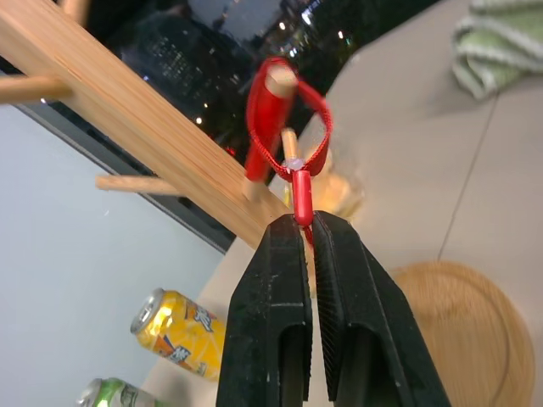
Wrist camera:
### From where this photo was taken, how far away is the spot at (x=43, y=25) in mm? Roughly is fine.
122 millimeters.

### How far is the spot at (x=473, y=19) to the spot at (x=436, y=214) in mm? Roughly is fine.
208 millimeters.

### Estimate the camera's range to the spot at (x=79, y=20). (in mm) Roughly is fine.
152 millimeters.

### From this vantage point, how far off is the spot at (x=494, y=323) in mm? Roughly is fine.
192 millimeters.

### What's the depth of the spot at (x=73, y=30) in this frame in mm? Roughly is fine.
126 millimeters.

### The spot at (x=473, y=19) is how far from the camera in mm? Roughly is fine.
335 millimeters.

